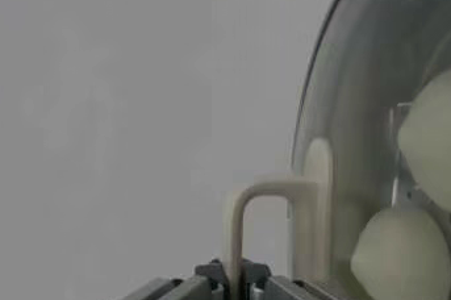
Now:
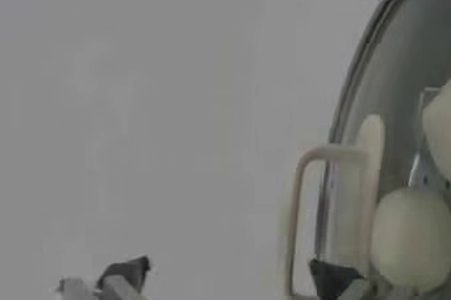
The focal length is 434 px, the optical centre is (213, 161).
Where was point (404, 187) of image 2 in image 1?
[389, 207]
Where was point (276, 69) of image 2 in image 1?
[234, 87]
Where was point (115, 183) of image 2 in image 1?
[79, 237]
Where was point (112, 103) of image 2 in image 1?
[63, 150]
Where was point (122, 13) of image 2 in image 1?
[60, 53]
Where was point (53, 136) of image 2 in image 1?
[3, 196]
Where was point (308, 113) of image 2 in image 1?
[274, 129]
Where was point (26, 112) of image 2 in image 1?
out of view
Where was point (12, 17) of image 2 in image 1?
out of view
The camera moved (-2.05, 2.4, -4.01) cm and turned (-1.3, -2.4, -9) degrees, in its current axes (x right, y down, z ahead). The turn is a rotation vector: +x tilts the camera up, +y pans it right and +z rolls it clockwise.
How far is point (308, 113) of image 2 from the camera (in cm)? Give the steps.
In image 1: (274, 129)
Lens distortion: small
Without the rotation = (274, 129) rotated by (1.3, 2.4, 9) degrees = (298, 130)
Shift in y = 130 − 113 = 17 px
Pixels from centre = 130 − 161 = -31 px
Depth = (focal length × move down − pixels from centre × move ahead) ÷ shift = (434 × 2.4 − (-31) × (-4.01)) ÷ 17 = (1041.6 − 124.31) ÷ 17 = 917.29 ÷ 17 = 54.0 cm
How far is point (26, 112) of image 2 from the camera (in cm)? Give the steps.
In image 1: out of view, so can't triangulate
Depth by eye ≈ 53.9 cm
